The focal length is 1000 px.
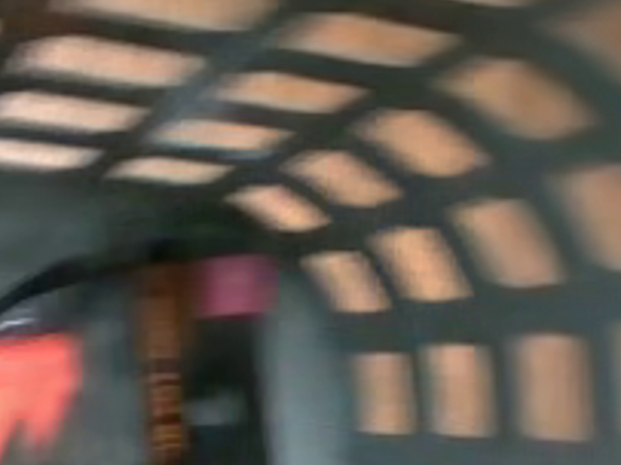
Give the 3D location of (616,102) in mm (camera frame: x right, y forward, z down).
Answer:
(56, 208, -24)

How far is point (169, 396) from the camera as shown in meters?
0.240

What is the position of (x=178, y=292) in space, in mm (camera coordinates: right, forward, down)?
(-33, 246, 15)

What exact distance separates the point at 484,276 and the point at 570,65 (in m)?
0.059

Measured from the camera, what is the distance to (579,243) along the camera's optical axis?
228 millimetres

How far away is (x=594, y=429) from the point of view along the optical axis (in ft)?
0.753

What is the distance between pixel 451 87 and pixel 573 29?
0.100ft

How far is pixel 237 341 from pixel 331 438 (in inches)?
1.47

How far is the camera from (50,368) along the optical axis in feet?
0.735

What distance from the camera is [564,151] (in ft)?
0.728

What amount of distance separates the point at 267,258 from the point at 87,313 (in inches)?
2.05

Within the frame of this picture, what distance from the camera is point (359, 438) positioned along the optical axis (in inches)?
10.39

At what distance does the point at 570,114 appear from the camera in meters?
0.214

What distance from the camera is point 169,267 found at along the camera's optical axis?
0.245m

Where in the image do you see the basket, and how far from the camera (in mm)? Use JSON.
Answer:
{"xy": [573, 286], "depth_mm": 232}
